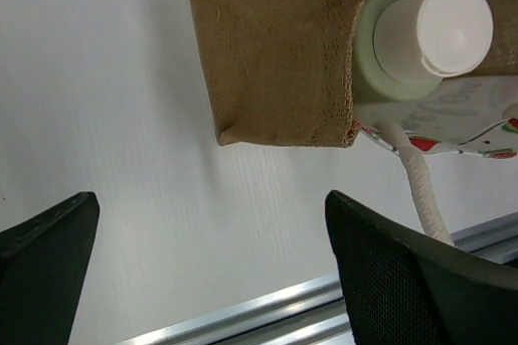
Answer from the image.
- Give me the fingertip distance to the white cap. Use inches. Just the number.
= 5.6
